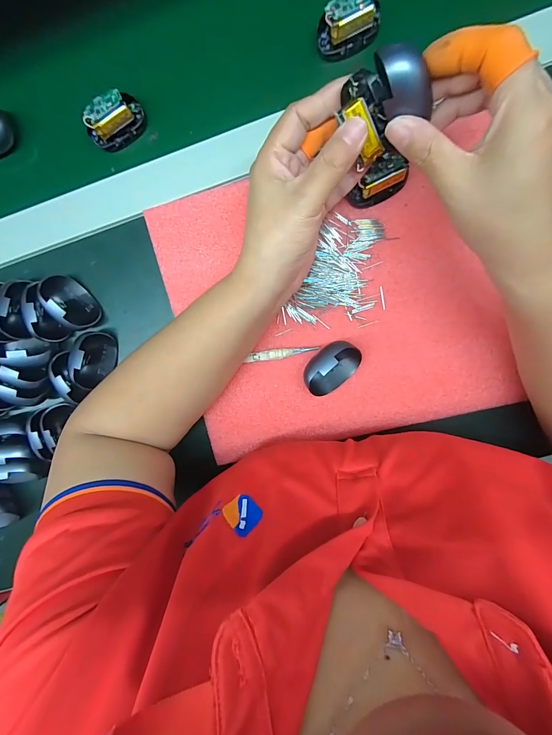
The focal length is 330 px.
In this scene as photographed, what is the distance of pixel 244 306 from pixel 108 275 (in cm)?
18.5

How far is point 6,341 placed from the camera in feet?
1.10

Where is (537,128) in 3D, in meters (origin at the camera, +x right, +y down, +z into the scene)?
(0.136, -0.125, 0.172)

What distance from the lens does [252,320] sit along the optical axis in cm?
25.3

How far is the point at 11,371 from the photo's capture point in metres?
0.33

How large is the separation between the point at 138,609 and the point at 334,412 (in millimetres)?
222

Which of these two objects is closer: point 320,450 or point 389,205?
point 320,450

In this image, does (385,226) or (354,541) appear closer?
(354,541)

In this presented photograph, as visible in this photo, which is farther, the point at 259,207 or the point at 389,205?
the point at 389,205

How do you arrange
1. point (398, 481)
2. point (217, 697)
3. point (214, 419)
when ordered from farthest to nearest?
point (214, 419)
point (398, 481)
point (217, 697)

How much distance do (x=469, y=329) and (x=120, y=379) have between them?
1.035 ft

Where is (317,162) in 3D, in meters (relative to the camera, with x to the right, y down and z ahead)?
(0.027, -0.133, 0.215)

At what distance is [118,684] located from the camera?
0.15 m

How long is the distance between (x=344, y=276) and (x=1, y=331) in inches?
13.11

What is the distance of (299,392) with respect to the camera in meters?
0.33

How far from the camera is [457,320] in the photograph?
0.31m

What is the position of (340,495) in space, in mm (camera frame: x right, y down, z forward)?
(46, 91, 236)

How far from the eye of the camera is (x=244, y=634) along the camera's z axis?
15.5 cm

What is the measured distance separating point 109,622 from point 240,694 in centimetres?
7.3

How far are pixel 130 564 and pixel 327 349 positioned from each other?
0.22 m

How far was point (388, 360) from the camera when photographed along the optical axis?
0.32 m

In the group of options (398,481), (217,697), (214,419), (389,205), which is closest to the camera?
(217,697)

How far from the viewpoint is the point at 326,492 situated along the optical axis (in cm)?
23.8
